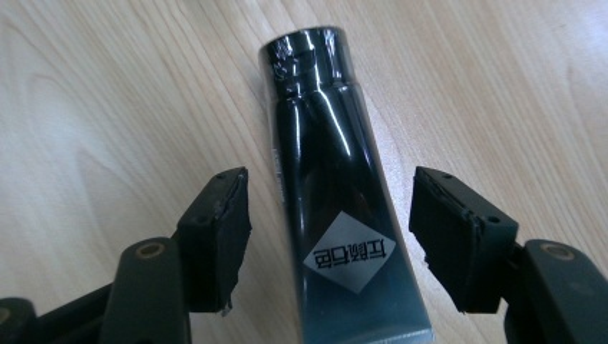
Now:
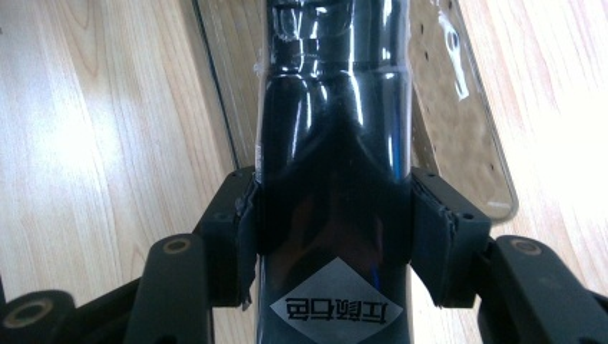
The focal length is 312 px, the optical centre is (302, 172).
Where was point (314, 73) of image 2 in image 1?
moved
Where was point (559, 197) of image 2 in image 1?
out of view
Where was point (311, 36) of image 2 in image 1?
moved
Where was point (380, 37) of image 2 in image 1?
moved
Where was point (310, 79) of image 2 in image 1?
moved
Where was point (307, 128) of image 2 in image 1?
moved
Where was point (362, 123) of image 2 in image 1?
moved
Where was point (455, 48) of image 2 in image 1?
out of view
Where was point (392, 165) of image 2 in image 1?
moved
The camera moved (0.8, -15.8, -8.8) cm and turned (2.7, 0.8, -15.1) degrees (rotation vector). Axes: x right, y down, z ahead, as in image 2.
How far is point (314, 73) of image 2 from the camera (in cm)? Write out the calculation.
Match in image 1: it moved, so can't triangulate
Depth by eye ≈ 8.0 cm
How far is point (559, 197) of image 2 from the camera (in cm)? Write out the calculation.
Match in image 1: out of view, so can't triangulate
Depth by eye ≈ 26.1 cm
